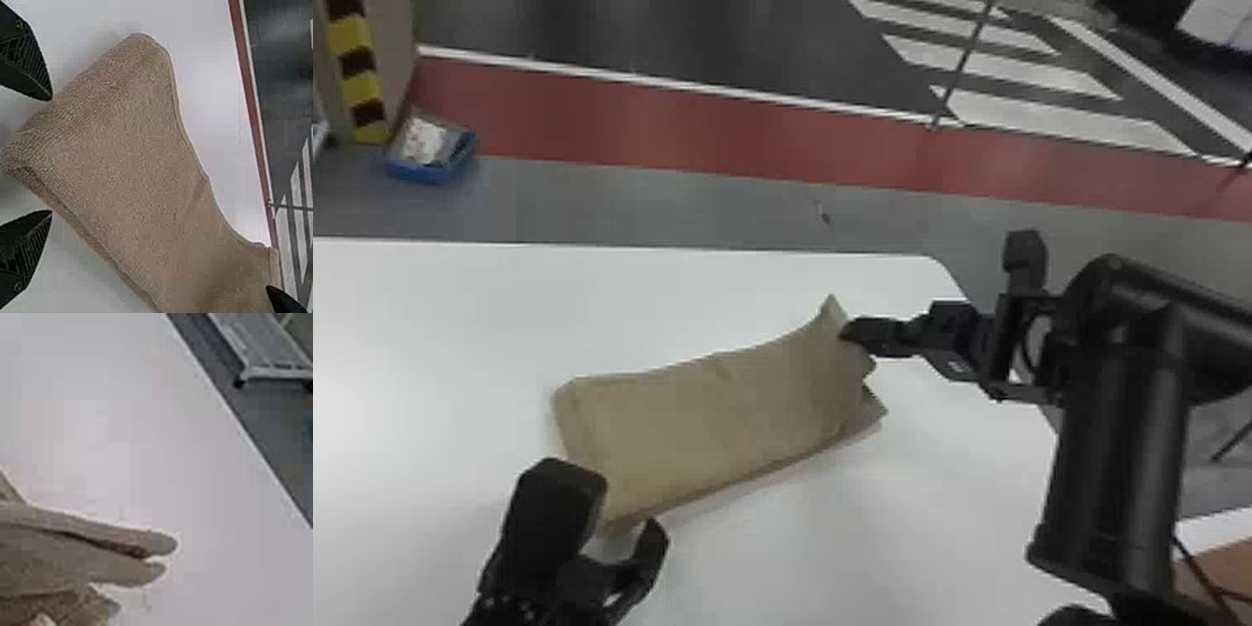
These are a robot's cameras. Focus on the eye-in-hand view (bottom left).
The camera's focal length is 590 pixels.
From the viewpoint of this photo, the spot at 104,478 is 37.8 cm away.
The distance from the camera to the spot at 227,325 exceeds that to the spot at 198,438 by 182.8 cm.
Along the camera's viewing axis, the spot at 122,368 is 47.0 cm out.
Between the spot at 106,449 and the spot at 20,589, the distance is 15.2 cm.
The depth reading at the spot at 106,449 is 39.7 cm.
